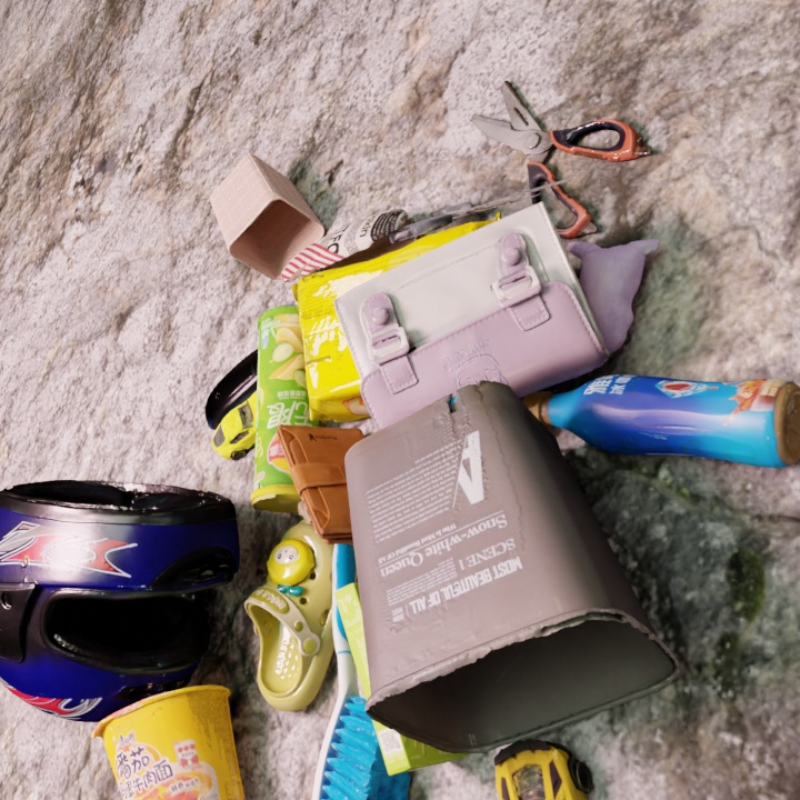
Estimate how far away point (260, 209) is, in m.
1.146
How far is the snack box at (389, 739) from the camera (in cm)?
86.6
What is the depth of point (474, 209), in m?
0.962
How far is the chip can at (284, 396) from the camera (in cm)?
107.9
